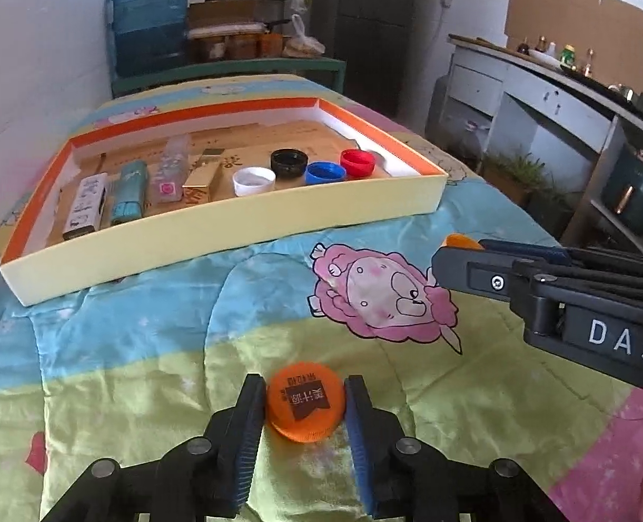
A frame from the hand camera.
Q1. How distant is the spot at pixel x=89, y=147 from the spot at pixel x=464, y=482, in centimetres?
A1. roughly 40.8 centimetres

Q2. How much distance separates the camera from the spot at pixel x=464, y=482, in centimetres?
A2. The depth is 6.2 centimetres.

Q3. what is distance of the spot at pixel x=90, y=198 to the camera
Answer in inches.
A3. It's roughly 7.7 inches from the lens.

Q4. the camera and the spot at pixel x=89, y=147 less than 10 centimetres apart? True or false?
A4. false

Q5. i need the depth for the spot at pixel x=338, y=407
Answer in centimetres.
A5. About 10.9 centimetres from the camera.

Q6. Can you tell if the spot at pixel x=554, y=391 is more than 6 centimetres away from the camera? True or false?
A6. true

